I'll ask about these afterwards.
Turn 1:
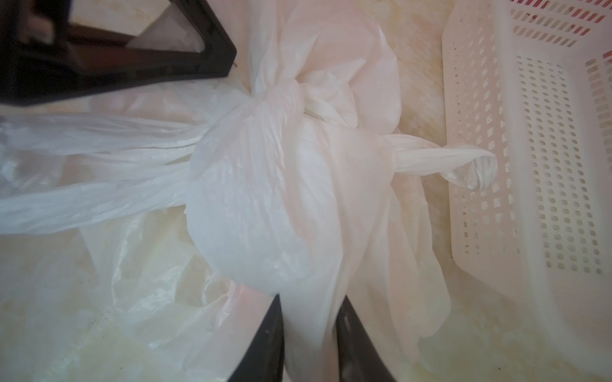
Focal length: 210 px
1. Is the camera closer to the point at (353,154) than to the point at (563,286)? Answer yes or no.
yes
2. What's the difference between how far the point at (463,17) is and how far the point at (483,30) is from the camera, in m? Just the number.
0.042
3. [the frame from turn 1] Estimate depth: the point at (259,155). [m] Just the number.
0.082
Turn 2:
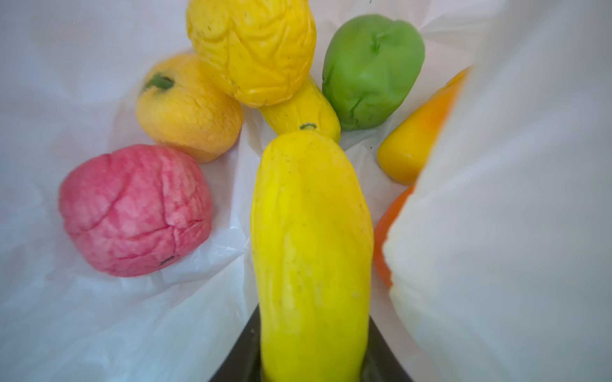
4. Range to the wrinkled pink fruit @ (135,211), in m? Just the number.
0.101
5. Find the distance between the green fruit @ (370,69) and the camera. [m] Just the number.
0.134
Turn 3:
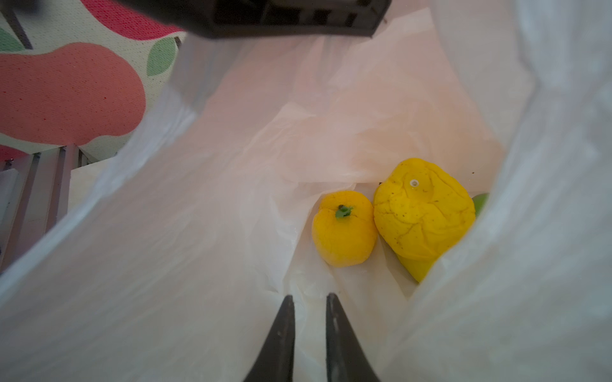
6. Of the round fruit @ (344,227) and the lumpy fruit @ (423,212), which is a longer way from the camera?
round fruit
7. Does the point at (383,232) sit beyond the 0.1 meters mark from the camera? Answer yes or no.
yes
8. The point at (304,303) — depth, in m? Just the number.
0.193
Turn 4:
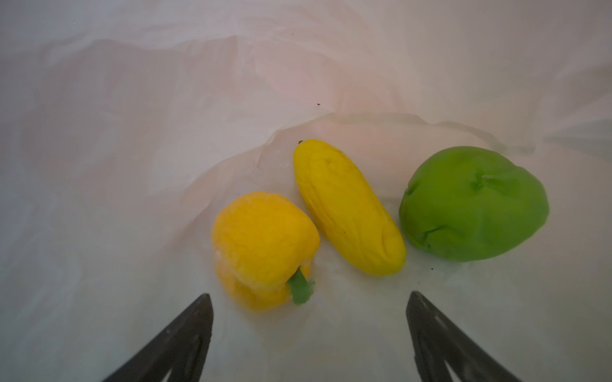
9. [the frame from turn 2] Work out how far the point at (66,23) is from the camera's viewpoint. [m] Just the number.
0.239
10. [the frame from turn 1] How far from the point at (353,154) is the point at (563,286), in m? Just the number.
0.307
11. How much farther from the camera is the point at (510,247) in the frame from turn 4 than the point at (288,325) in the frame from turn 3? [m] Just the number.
0.055
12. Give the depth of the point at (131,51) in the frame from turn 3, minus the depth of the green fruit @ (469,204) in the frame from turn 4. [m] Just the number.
0.196
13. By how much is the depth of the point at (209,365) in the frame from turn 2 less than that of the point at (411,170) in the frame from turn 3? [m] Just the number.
0.036
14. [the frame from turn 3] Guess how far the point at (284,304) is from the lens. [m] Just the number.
0.083
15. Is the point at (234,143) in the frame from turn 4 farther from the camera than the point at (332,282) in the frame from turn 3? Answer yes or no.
yes
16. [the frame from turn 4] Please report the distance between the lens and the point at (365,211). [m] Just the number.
0.150
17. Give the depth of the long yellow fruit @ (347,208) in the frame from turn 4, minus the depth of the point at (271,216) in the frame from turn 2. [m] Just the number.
0.085
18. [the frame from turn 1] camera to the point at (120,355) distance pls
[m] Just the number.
0.170
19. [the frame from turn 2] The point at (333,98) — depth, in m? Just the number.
0.154
